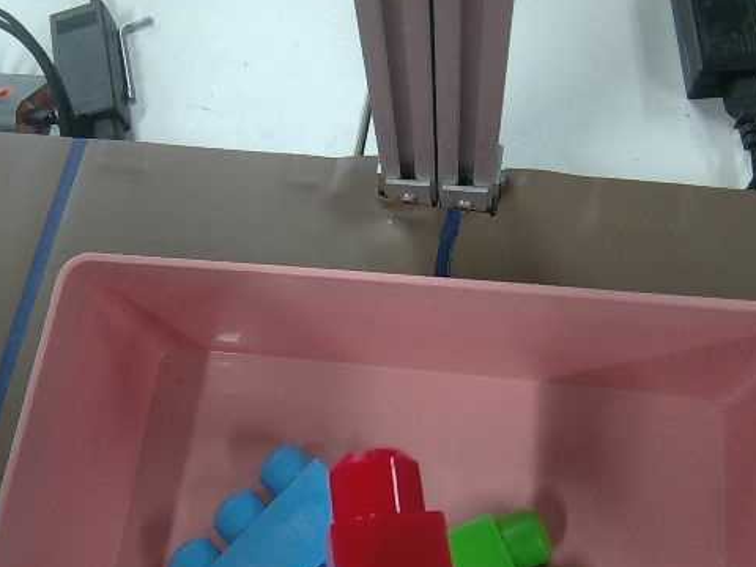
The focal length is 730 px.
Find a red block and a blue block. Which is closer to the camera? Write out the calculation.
Red block: pixel (391, 566), depth ≈ 18.3 cm
Blue block: pixel (279, 536), depth ≈ 34.6 cm
Depths: 18.3 < 34.6
Answer: red block
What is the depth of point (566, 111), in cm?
50.8
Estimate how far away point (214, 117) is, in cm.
54.6
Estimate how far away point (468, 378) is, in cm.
39.1
